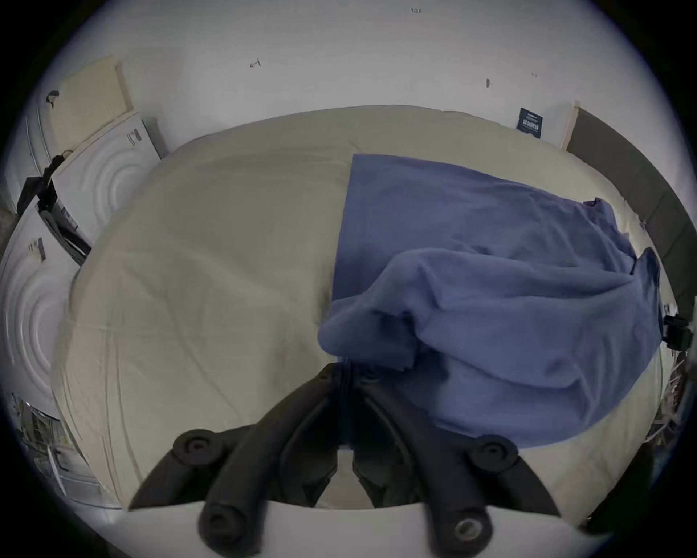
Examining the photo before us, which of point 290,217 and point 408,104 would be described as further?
point 408,104

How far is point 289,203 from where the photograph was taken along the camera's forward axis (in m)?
0.214

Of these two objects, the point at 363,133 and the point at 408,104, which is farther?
the point at 408,104

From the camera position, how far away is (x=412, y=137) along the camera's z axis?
338 millimetres

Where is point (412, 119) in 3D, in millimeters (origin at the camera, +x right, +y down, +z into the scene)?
(181, -458, 453)

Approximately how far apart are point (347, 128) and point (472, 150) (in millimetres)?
274

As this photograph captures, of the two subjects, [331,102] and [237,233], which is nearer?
[237,233]

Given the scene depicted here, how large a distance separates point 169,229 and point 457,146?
1.723ft

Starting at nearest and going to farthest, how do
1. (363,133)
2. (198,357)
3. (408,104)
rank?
(198,357) < (363,133) < (408,104)

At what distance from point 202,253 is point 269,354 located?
14.2 centimetres

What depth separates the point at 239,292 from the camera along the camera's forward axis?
0.158 metres

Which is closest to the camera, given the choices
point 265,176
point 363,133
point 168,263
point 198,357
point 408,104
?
point 198,357

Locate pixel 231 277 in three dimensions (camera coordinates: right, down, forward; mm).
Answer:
(-106, -2, 166)

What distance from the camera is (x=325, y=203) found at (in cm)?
20.8

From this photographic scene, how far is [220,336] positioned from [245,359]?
0.032 metres

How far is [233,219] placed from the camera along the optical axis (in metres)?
0.210

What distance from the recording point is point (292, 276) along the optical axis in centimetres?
16.2

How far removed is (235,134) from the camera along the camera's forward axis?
1.694 ft

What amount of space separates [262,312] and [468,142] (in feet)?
1.668

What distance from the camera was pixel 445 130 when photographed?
0.388 metres

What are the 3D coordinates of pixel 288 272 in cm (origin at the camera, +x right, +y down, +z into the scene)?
(-4.9, -0.6, 16.4)

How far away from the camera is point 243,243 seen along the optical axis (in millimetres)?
186

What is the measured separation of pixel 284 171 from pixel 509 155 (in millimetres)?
483
